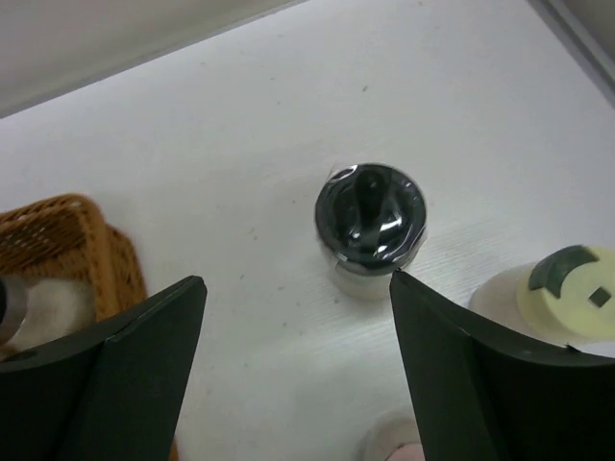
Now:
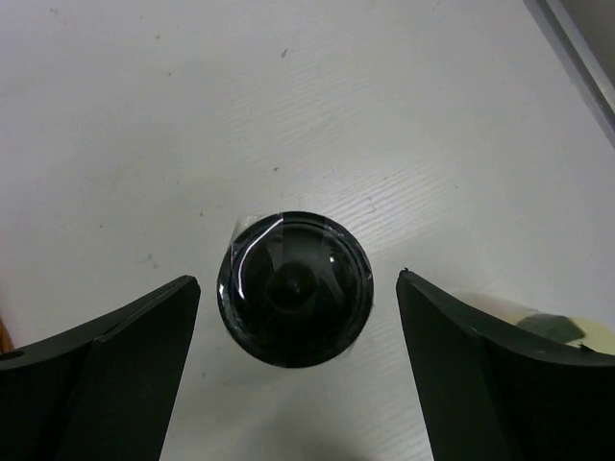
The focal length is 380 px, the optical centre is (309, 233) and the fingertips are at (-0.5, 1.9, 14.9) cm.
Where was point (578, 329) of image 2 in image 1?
[592, 255]
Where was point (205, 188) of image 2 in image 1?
[297, 182]
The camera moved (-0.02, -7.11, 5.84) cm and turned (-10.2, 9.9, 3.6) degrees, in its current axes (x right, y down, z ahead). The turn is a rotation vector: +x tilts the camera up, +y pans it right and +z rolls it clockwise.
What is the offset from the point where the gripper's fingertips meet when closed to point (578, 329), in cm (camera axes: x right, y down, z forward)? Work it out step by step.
Match in image 1: (592, 255)
Lens distortion: small
Corrected for the turn = (592, 255) rotated by (10.2, -9.9, -3.6) degrees = (501, 174)
Disparity in y = 174 - 329 = -155 px
Pixels from centre = 174 - 233 = -59 px
Depth = (focal length × move down - pixels from centre × move ahead) / disparity = (380 × (-7.11) - (-59) × 5.84) / (-155) = (-2701.8 - (-344.56)) / (-155) = -2357.24 / (-155) = 15.2 cm
Right of the camera ≈ 11.0 cm
Down from the camera ≈ 3.9 cm
Offset = (right, down, depth) - fingertips = (11.0, 3.9, 15.2) - (-0.5, 1.9, 14.9) = (11.5, 2.0, 0.3) cm
Between the fingers? no
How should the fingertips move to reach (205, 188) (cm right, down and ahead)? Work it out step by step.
Match in image 1: (297, 182)
Lens distortion: small
Corrected for the turn = (297, 182) rotated by (10.2, -9.9, -3.6) degrees = (223, 112)
Disparity in y = 112 - 188 = -76 px
Pixels from centre = 112 - 233 = -121 px
Depth = (focal length × move down - pixels from centre × move ahead) / disparity = (380 × (-7.11) - (-121) × 5.84) / (-76) = (-2701.8 - (-706.64)) / (-76) = -1995.16 / (-76) = 26.3 cm
Right of the camera = (x - centre x) × depth / focal length = (205 - 309) × 26.3 / 380 = -7.2 cm
Down from the camera = (y - centre y) × depth / focal length = (188 - 233) × 26.3 / 380 = -3.1 cm
Offset = (right, down, depth) - fingertips = (-7.2, -3.1, 26.3) - (-0.5, 1.9, 14.9) = (-6.7, -5.0, 11.4) cm
Between the fingers? no
